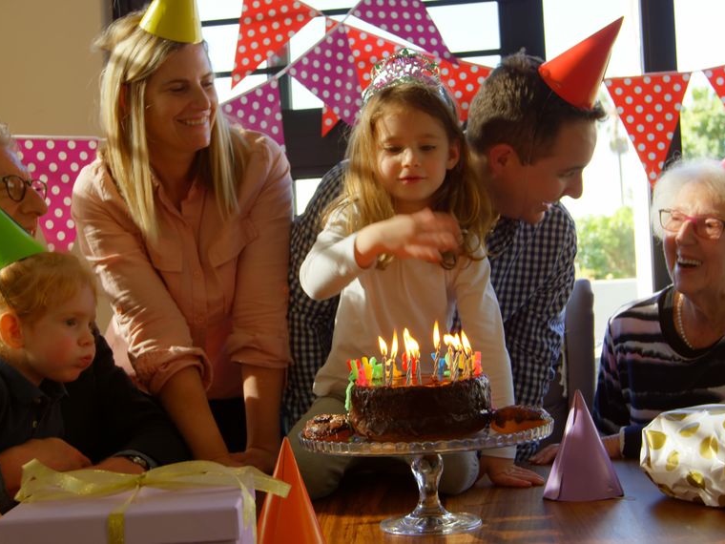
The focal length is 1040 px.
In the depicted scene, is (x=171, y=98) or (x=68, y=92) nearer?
(x=171, y=98)

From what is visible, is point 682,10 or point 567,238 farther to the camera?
point 682,10

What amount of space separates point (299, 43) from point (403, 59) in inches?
49.0

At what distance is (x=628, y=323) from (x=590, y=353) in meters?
0.45

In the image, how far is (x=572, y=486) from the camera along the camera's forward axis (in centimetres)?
156

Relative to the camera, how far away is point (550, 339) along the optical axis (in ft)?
7.47

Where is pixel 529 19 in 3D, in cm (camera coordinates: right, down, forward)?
(54, -81, 337)

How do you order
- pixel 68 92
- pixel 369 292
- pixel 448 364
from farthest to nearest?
pixel 68 92, pixel 369 292, pixel 448 364

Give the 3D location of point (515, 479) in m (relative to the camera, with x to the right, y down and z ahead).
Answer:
(0.25, 0.34, 1.72)

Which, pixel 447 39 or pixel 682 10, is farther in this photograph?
pixel 682 10

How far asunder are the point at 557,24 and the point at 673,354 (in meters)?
1.61

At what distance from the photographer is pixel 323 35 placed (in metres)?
3.02

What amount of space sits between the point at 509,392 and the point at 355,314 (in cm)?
34

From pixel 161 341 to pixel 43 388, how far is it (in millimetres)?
405

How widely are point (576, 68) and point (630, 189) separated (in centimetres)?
237

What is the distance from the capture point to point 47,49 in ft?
10.9

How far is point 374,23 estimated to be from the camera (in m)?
2.88

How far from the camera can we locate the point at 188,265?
217 cm

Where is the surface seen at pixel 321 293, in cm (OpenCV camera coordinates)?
(-7, 4, 187)

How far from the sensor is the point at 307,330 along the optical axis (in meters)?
2.23

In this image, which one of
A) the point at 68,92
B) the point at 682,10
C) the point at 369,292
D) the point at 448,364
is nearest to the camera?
the point at 448,364

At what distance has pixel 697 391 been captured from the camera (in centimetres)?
217

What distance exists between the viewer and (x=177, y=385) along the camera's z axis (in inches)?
79.7
